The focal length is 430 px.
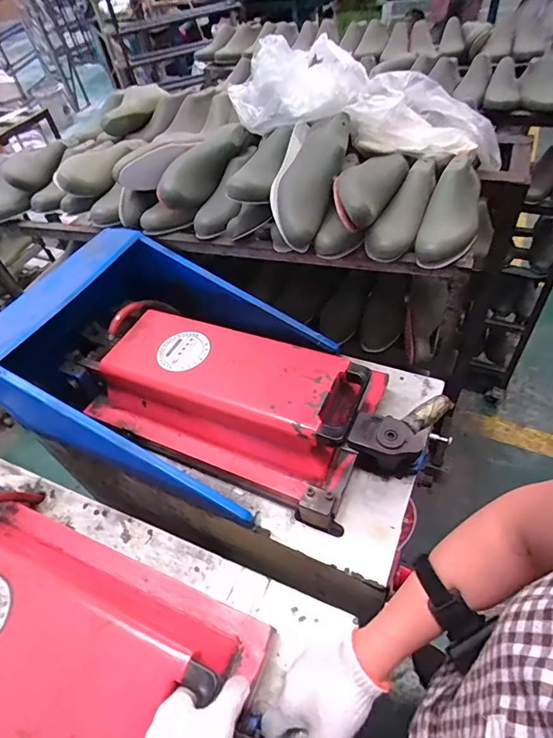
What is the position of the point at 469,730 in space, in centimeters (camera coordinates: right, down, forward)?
(15.0, 28.2, 33.3)

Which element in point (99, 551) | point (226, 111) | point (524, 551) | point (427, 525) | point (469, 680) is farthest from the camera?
point (427, 525)

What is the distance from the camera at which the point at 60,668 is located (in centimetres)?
46.4

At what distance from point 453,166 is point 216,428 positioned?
2.111 feet

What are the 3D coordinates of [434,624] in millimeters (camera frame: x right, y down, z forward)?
(163, 263, 440)

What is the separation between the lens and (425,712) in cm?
41.0

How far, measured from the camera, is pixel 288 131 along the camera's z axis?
814mm

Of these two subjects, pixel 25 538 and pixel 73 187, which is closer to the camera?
pixel 25 538

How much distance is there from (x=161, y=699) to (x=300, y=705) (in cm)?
14.4

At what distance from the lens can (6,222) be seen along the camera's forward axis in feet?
3.38

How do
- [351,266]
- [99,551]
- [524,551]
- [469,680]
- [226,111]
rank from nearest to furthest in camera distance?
[469,680], [524,551], [99,551], [351,266], [226,111]

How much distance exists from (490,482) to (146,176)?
1500 mm

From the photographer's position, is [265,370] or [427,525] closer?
[265,370]

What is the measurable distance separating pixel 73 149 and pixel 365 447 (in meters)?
1.05

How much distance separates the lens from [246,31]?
1758 mm

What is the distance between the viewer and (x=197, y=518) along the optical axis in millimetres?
772

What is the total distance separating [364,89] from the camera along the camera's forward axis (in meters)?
0.84

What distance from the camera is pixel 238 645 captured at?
528 mm

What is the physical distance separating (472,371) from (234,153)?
1304 mm

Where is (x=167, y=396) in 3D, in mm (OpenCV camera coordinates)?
(-185, 47, 724)

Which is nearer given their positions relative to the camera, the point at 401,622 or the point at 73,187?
the point at 401,622

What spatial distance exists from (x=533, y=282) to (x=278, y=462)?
1.18 m

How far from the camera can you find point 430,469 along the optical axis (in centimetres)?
152.7
